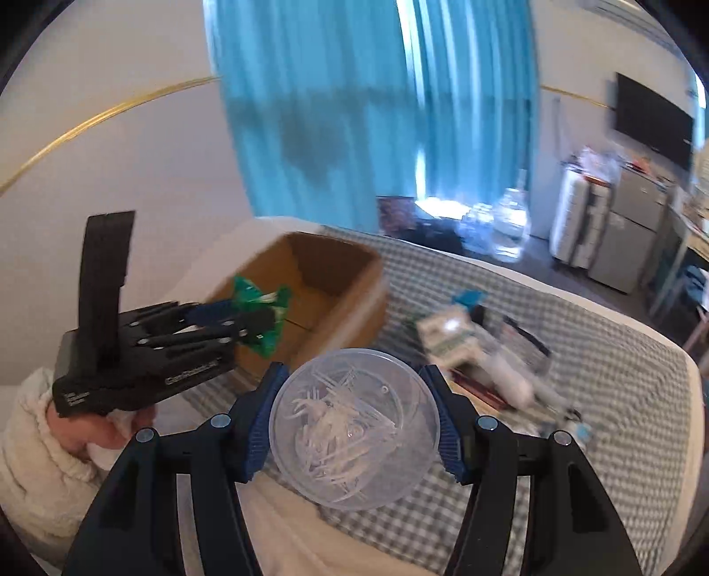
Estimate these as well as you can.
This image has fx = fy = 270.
Compute the depth of point (261, 80) in camera coordinates. Use mm.
=> The camera is 748 mm from point (261, 80).
Let me know the depth of point (146, 135). Use mm.
=> I'd say 479 mm.
Report the depth value at point (286, 210). Use mm.
=> Looks like 1129 mm.
From where this photo was taken, how far away is point (294, 504)? Use mm.
=> Around 284 mm.
